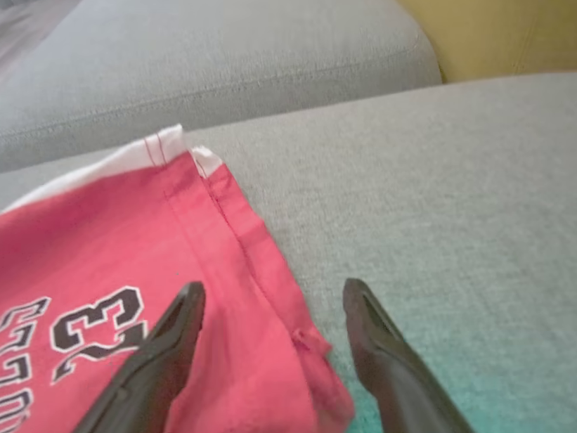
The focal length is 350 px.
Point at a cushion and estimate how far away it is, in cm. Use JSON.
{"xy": [198, 55], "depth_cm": 36.3}
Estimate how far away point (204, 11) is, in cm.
41.6
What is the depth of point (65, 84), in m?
0.377
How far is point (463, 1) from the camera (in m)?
0.342
